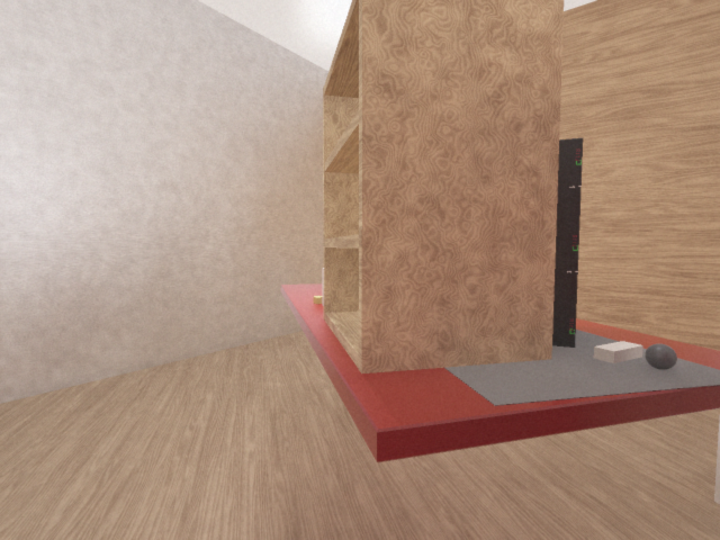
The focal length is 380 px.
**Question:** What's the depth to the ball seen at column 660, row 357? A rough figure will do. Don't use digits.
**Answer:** eighteen inches

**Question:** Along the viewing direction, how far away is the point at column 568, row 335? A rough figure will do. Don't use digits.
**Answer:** twenty-two inches

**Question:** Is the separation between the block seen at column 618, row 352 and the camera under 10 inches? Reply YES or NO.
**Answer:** NO

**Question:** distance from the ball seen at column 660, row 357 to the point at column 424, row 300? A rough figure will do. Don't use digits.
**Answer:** eleven inches

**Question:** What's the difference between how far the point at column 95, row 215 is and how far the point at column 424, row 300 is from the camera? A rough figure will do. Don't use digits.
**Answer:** sixty-eight inches

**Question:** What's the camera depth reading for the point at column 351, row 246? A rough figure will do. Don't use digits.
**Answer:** nineteen inches

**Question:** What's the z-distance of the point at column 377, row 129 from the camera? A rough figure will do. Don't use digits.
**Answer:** seventeen inches

